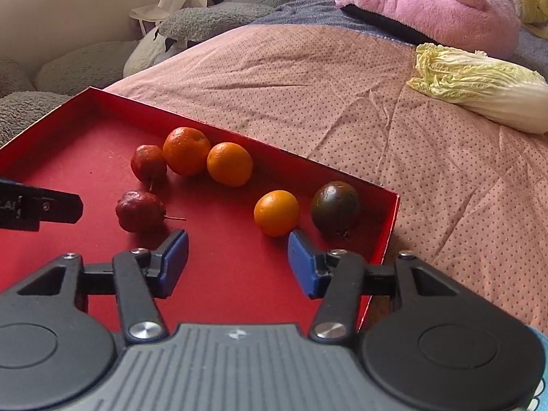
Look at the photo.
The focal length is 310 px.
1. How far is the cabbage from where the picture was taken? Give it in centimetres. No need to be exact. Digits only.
28
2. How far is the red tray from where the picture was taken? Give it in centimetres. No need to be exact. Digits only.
19
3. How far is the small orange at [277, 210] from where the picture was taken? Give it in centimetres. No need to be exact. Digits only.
20
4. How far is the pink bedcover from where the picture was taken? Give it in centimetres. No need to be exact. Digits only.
20
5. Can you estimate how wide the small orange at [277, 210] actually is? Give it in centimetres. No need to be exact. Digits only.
3
